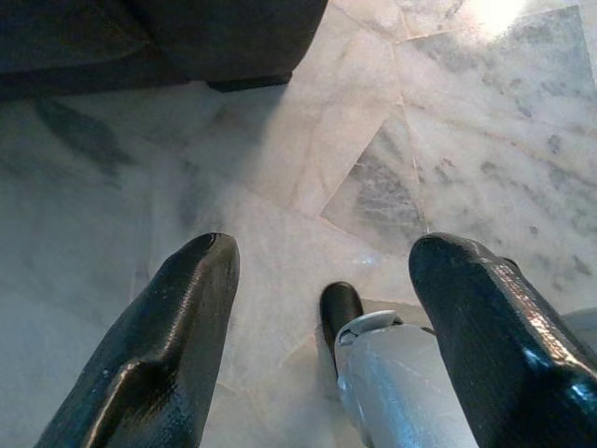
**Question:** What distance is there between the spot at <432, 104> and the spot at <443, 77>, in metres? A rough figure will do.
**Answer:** Roughly 0.05 metres in a straight line.

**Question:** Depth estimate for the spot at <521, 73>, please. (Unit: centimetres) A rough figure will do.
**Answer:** Maybe 65 centimetres.

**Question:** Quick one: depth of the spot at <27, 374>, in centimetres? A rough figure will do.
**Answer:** Somewhere near 65 centimetres.

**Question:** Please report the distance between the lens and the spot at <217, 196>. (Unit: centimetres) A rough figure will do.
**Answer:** It's about 66 centimetres away.

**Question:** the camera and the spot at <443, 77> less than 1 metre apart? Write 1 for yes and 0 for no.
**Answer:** 1

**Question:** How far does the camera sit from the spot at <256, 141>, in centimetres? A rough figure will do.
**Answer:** That's 66 centimetres.

